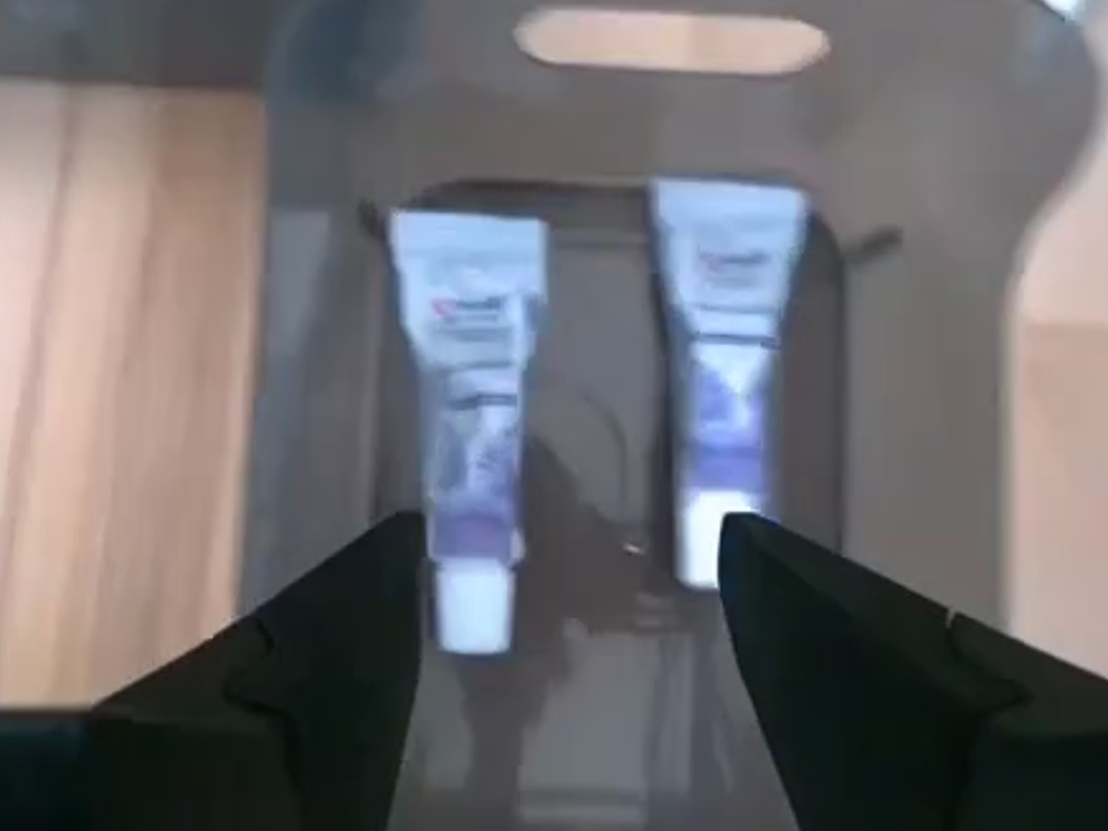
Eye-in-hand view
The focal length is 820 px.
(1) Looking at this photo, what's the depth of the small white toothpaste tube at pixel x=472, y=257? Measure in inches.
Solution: About 8 inches
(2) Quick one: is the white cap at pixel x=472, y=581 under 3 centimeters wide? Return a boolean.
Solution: True
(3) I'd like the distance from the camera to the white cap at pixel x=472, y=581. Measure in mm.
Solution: About 178 millimeters
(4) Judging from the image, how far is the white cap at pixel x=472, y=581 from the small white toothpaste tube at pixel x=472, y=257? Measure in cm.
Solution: About 7 centimeters
